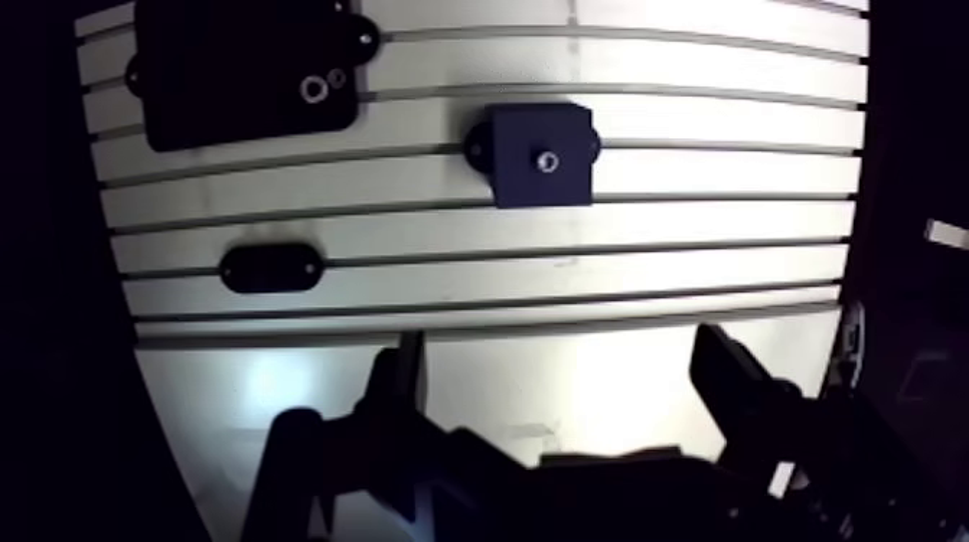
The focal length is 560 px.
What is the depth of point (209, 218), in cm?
49.1
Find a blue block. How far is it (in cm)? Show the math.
Position in the image: (519, 180)
Edges: (531, 103), (531, 206)
Apparent size = 206 - 103 = 103 px
Actual size ≈ 7.9 cm
Distance = focal length × actual size / apparent size = 560 × 7.9 / 103 = 43.0 cm
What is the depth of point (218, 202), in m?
0.480
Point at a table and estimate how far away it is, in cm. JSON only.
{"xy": [694, 216], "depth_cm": 49.7}
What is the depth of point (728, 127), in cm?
46.3
